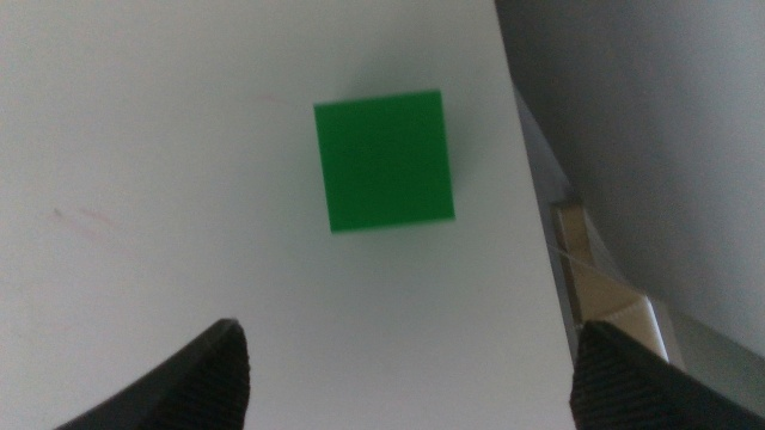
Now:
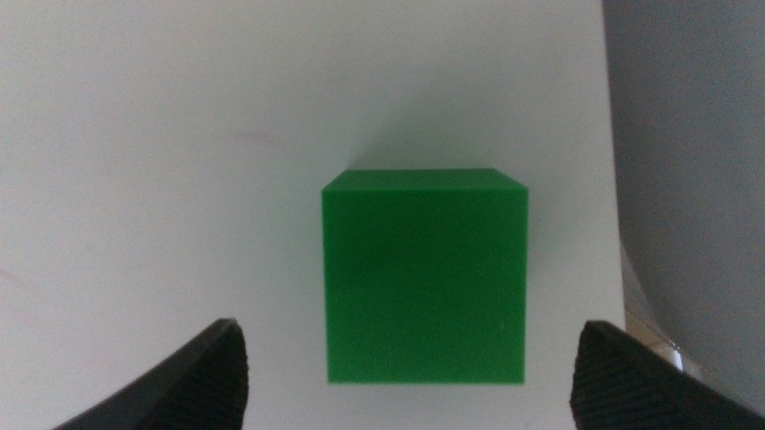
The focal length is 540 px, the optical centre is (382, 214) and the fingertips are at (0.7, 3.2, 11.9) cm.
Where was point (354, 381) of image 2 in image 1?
[349, 229]
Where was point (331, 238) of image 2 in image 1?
[326, 140]
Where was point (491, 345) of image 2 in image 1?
[431, 196]
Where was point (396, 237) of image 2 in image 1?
[365, 134]
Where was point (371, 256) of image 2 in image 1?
[351, 148]
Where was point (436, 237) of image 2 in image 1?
[391, 132]
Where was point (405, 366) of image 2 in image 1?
[380, 215]
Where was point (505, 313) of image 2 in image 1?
[437, 174]
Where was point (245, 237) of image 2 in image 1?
[267, 171]
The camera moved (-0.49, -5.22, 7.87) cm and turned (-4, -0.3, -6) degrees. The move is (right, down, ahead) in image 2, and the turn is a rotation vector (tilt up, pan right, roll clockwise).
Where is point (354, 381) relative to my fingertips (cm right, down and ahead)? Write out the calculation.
Match in image 1: (349, 229)
Lens distortion: small
Without the rotation = (349, 229) rotated by (4, 0.3, 6) degrees = (352, 188)
Shift in y = 188 - 381 = -193 px
Pixels from centre = 188 - 214 = -26 px
Depth = (focal length × move down - pixels from centre × move ahead) / shift = (540 × (-5.22) - (-26) × 7.87) / (-193) = (-2818.8 - (-204.62)) / (-193) = -2614.18 / (-193) = 13.5 cm
Right of the camera = (x - centre x) × depth / focal length = (354 - 382) × 13.5 / 540 = -0.7 cm
Down from the camera = (y - centre y) × depth / focal length = (381 - 214) × 13.5 / 540 = 4.2 cm
Offset = (right, down, depth) - fingertips = (-0.7, 4.2, 13.5) - (0.7, 3.2, 11.9) = (-1.4, 1.0, 1.6) cm
Between the fingers? maybe
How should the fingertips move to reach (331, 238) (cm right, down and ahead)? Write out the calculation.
Match in image 1: (326, 140)
Lens distortion: small
Without the rotation = (326, 140) rotated by (4, 0.3, 6) degrees = (338, 96)
Shift in y = 96 - 238 = -142 px
Pixels from centre = 96 - 214 = -118 px
Depth = (focal length × move down - pixels from centre × move ahead) / shift = (540 × (-5.22) - (-118) × 7.87) / (-142) = (-2818.8 - (-928.66)) / (-142) = -1890.14 / (-142) = 13.3 cm
Right of the camera = (x - centre x) × depth / focal length = (331 - 382) × 13.3 / 540 = -1.3 cm
Down from the camera = (y - centre y) × depth / focal length = (238 - 214) × 13.3 / 540 = 0.6 cm
Offset = (right, down, depth) - fingertips = (-1.3, 0.6, 13.3) - (0.7, 3.2, 11.9) = (-2.0, -2.6, 1.4) cm
Between the fingers? no
